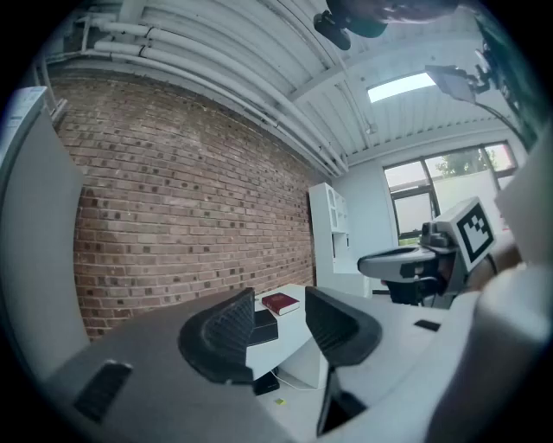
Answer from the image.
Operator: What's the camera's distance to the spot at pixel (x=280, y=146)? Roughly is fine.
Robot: 1.6 m, roughly.
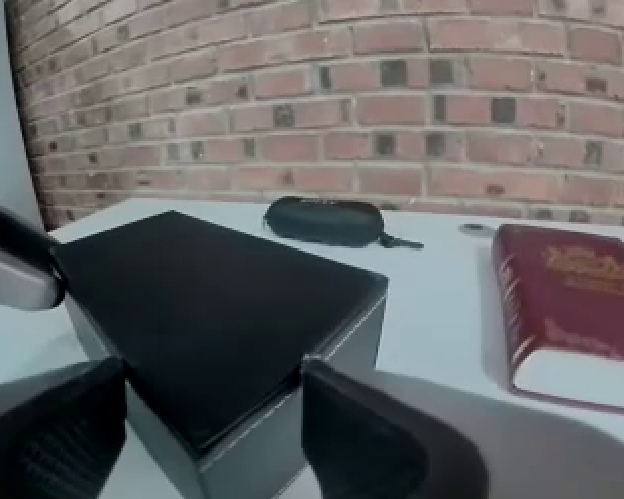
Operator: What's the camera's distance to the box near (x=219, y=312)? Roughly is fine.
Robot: 0.1 m, roughly.
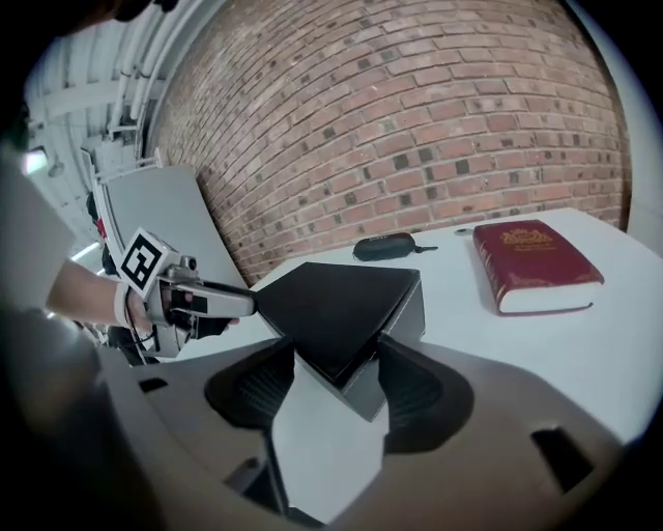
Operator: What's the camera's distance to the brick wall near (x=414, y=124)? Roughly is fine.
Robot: 0.3 m, roughly.
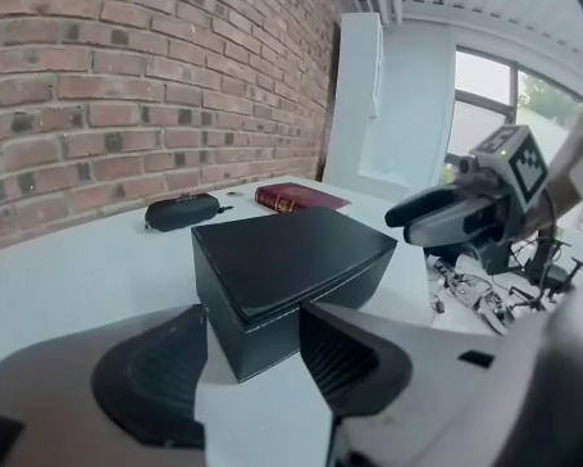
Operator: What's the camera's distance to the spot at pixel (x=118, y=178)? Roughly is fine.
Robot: 0.3 m, roughly.
